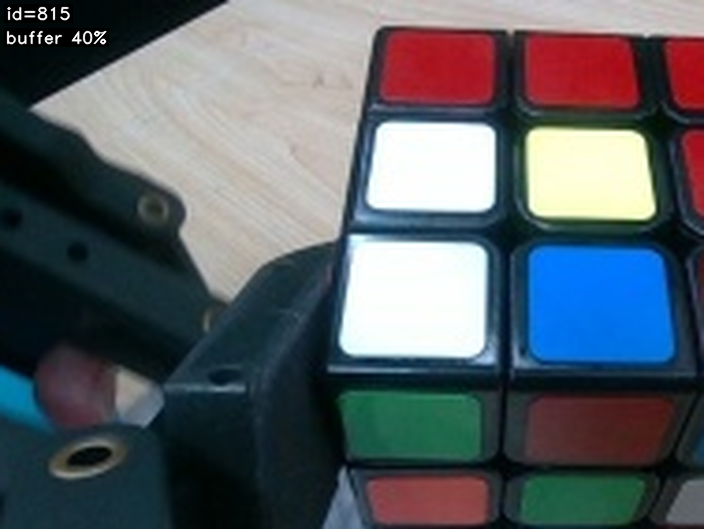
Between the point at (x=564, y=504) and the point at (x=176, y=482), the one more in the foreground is the point at (x=176, y=482).
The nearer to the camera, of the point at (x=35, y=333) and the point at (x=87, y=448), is the point at (x=87, y=448).
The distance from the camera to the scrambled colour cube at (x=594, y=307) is 7 centimeters.
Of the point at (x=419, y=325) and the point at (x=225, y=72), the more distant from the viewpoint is the point at (x=225, y=72).
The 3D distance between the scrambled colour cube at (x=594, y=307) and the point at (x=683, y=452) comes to 2 centimeters.
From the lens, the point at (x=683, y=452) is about 8 centimeters away.
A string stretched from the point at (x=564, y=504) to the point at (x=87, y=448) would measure 5 centimeters.
